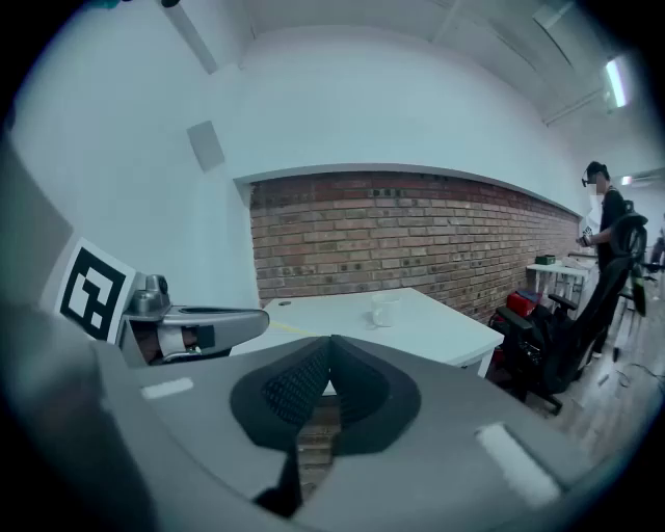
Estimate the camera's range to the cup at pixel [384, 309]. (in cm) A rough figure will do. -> Depth: 46cm.
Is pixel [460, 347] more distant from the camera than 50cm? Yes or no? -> No
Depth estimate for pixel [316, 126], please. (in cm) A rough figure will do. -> 65cm or so.
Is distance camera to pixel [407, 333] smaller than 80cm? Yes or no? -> Yes
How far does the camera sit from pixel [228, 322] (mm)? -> I'd estimate 117mm.
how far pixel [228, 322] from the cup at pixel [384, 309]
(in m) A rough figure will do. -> Close to 0.44m.
